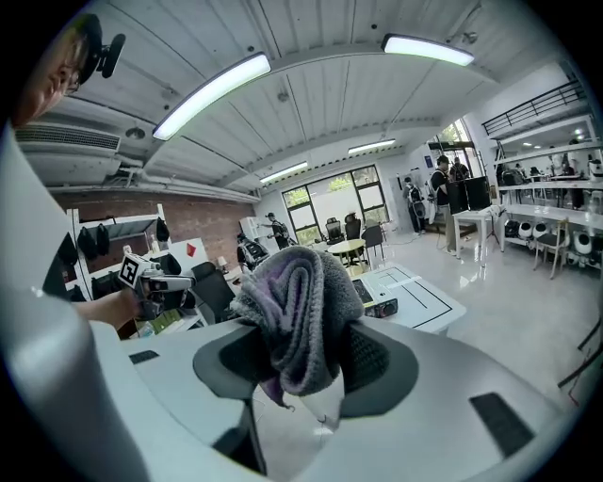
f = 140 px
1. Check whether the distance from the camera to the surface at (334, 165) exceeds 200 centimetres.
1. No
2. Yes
2
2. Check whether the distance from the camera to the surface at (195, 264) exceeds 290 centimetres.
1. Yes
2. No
2
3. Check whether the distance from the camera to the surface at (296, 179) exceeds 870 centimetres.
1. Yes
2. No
2
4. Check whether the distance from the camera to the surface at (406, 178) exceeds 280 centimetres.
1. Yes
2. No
1
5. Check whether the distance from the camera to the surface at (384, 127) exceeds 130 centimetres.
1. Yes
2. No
1
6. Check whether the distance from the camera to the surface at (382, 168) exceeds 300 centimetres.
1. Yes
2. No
1
